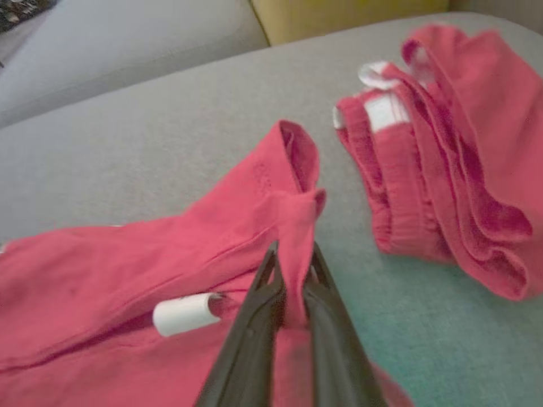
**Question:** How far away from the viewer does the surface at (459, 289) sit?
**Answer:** ~0.139 metres

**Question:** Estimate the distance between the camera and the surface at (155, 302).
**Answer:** ~0.139 metres

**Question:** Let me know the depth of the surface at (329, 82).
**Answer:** ~0.268 metres

